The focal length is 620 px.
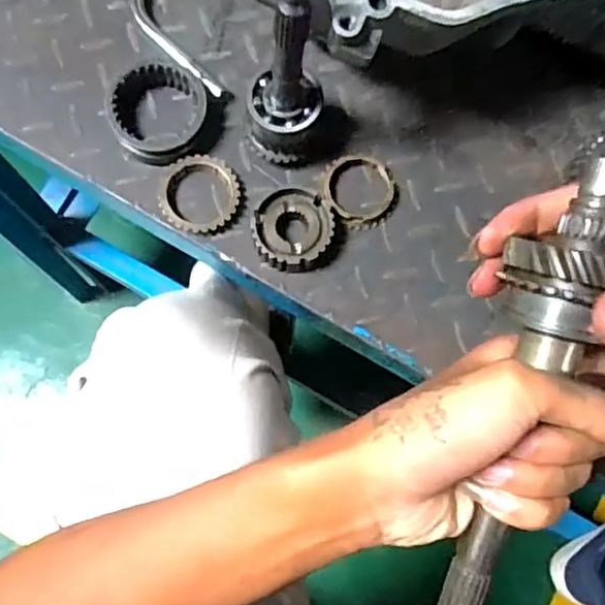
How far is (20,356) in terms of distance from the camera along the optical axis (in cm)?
109.2

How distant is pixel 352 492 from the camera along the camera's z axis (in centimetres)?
24.6

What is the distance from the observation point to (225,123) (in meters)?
0.472

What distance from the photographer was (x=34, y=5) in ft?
1.587

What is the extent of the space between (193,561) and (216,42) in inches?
15.00

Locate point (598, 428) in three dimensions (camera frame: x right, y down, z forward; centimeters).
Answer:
(11.4, 5.1, 24.2)

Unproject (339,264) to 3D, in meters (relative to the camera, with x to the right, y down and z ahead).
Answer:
(0.025, -0.024, 0.450)

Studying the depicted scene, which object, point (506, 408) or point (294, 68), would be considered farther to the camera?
point (294, 68)

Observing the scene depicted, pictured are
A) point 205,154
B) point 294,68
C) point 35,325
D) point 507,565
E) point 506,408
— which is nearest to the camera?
point 506,408

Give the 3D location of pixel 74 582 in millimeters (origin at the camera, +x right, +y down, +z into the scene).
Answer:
(-108, 133, 273)

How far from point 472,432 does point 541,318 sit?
0.187 feet

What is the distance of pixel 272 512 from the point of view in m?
0.255

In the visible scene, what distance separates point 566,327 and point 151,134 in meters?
0.330

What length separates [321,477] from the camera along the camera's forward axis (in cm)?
24.8

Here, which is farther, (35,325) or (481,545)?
(35,325)

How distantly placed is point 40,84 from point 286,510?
0.375 meters

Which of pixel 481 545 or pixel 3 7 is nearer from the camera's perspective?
pixel 481 545

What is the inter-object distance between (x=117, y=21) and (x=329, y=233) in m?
0.233

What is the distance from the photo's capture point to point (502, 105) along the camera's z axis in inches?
19.38

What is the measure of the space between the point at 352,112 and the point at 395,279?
0.428ft

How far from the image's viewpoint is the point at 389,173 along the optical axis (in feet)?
1.532

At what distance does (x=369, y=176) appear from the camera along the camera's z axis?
1.542ft

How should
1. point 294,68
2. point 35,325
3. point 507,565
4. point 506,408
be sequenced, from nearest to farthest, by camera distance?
1. point 506,408
2. point 294,68
3. point 507,565
4. point 35,325
